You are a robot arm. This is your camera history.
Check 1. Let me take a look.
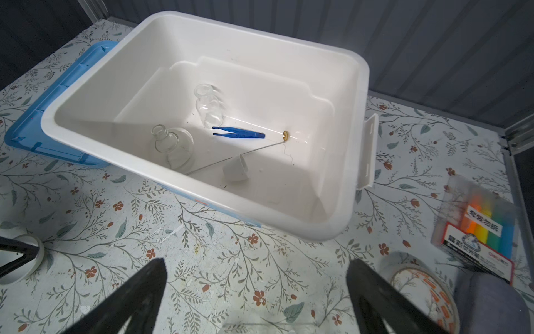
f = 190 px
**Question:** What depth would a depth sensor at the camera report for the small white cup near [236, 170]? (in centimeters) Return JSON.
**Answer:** {"value_cm": 32.2}

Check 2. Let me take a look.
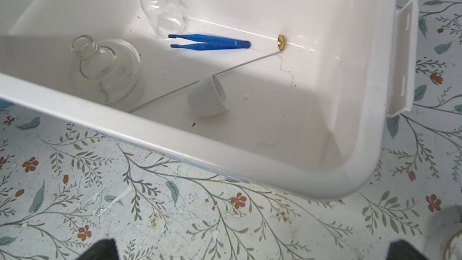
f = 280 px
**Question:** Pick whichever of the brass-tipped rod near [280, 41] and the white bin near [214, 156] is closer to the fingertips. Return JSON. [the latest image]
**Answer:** {"value": "white bin"}

